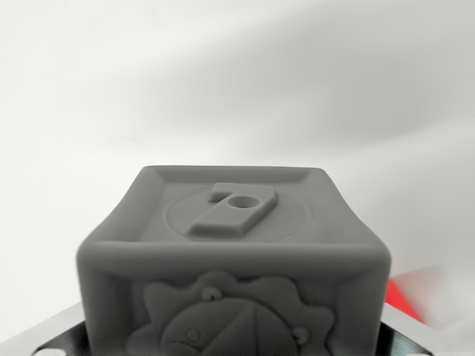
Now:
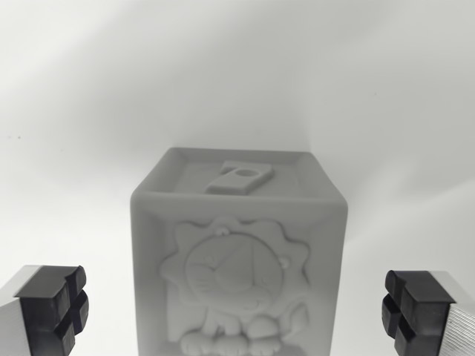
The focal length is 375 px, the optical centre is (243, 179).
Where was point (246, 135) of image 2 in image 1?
[203, 35]
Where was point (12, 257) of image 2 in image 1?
[38, 85]
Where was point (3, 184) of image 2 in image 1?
[45, 33]
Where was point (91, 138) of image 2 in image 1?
[108, 15]
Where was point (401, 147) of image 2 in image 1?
[294, 64]
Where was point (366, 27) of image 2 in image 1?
out of view
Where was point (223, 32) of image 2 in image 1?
out of view
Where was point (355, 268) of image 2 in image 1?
[256, 140]
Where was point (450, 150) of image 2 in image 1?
[322, 73]
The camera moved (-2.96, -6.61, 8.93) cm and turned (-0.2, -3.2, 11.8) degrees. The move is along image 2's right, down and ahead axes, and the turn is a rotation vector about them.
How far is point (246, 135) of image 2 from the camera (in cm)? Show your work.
Same point in image 1: (203, 35)
Lens distortion: small
Without the rotation = (203, 35) rotated by (0.2, 3.2, -11.8) degrees = (195, 43)
Parallax in y = 43 - 135 = -92 px
Pixels from centre = 43 - 179 = -136 px
Depth = (focal length * move down - pixels from centre * move ahead) / parallax = (375 * (-6.61) - (-136) * 8.93) / (-92) = (-2478.75 - (-1214.48)) / (-92) = -1264.27 / (-92) = 13.7 cm
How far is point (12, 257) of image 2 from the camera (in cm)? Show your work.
Same point in image 1: (38, 85)
Lens distortion: small
Without the rotation = (38, 85) rotated by (0.2, 3.2, -11.8) degrees = (50, 127)
Parallax in y = 127 - 257 = -130 px
Pixels from centre = 127 - 179 = -52 px
Depth = (focal length * move down - pixels from centre * move ahead) / parallax = (375 * (-6.61) - (-52) * 8.93) / (-130) = (-2478.75 - (-464.36)) / (-130) = -2014.39 / (-130) = 15.5 cm
